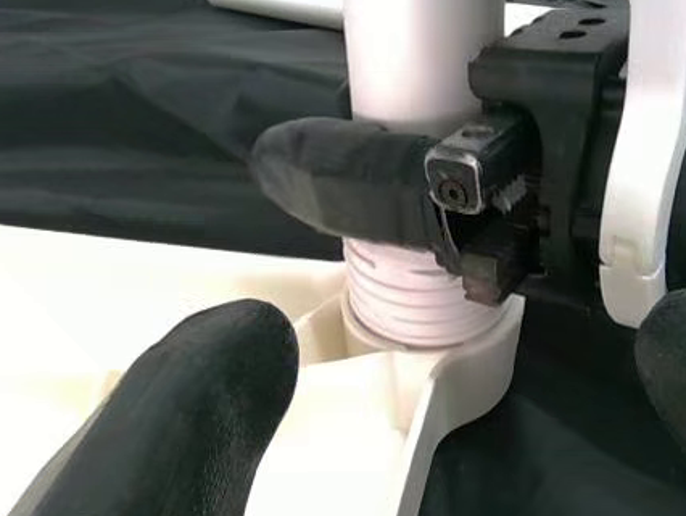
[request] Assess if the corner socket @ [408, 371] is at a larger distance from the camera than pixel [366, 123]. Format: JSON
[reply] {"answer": true}
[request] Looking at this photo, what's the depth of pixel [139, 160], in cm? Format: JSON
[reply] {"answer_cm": 34.1}
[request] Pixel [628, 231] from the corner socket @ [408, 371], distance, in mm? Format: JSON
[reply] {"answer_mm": 88}
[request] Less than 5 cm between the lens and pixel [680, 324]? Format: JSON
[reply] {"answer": false}
